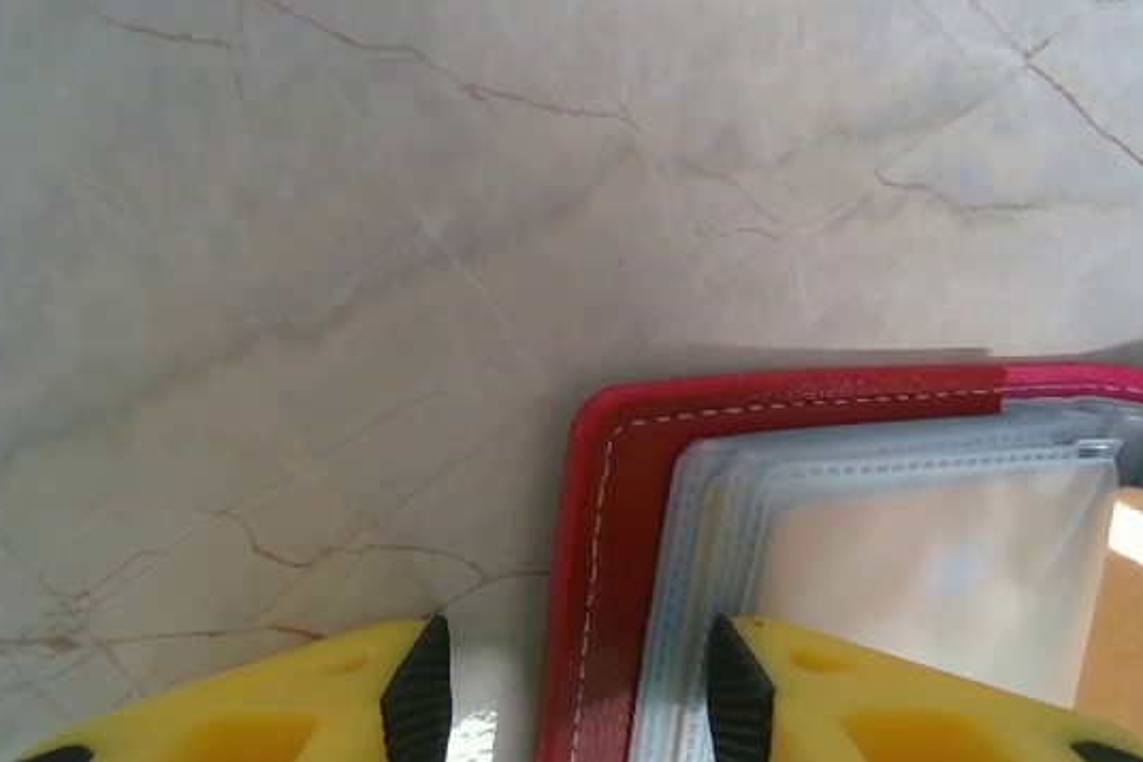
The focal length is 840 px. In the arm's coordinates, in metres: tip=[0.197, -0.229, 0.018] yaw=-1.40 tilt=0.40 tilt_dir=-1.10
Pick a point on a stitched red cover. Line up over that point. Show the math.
Stitched red cover: at (630, 434)
Going straight down, the gripper lands at: (577, 656)
Offset right in the picture ≈ 0.007 m
Offset up in the picture ≈ 0.026 m
Picture right, in the arm's axes = (cos(yaw), sin(yaw)) = (cos(-1.40), sin(-1.40)) = (0.170, -0.985)
Picture up, in the arm's axes = (-sin(yaw), cos(yaw)) = (0.985, 0.170)
Move = offset right × picture right + offset up × picture up = 0.007 × (0.170, -0.985) + 0.026 × (0.985, 0.170) = (0.027, -0.002) m
New position = tip + move = (0.197, -0.229) + (0.027, -0.002) = (0.224, -0.231) m
Distance to move = √(0.027² + (-0.002)²) = 0.027 m
Lined up to begin with (within 0.02 m)? 0.027 ≥ 0.02, so no
